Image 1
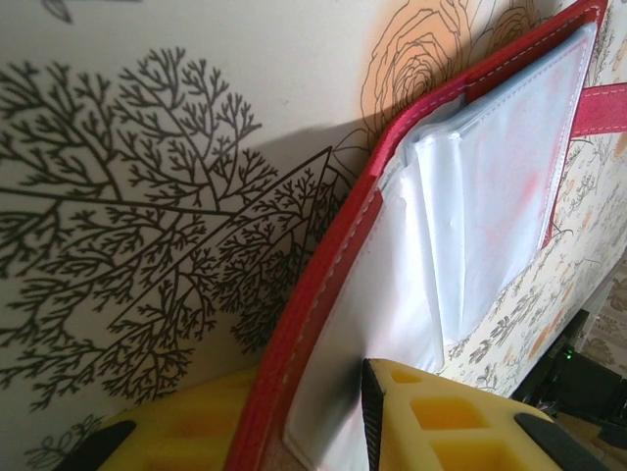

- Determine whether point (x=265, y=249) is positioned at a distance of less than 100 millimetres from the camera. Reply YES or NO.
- YES.
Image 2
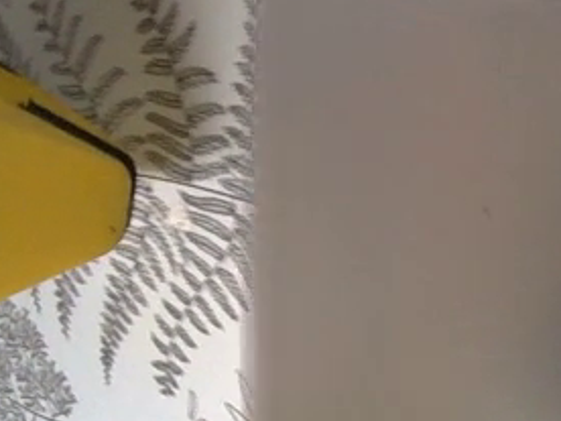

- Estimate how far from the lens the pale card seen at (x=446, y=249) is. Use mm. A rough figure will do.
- 117 millimetres.
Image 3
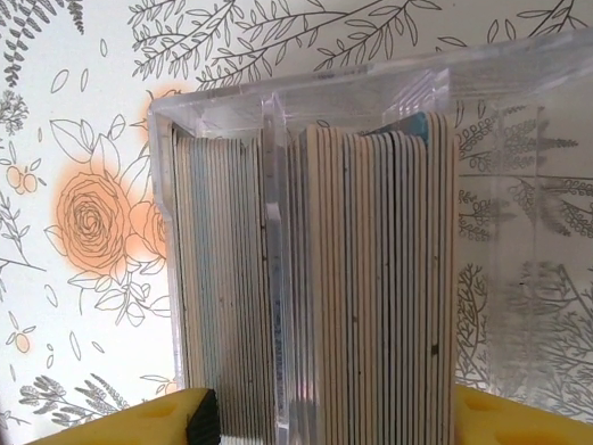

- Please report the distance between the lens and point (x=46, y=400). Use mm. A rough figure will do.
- 208 millimetres.
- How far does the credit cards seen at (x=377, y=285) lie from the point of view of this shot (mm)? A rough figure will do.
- 67 millimetres.
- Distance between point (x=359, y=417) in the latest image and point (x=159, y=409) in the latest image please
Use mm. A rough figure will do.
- 36 millimetres.
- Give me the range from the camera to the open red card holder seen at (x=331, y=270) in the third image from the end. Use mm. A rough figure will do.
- 68 millimetres.
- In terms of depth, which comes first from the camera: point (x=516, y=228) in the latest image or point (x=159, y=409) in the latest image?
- Point (x=159, y=409) in the latest image.
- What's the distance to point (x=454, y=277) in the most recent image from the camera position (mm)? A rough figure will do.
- 66 millimetres.
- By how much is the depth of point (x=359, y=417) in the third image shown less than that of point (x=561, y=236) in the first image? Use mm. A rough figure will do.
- 183 millimetres.
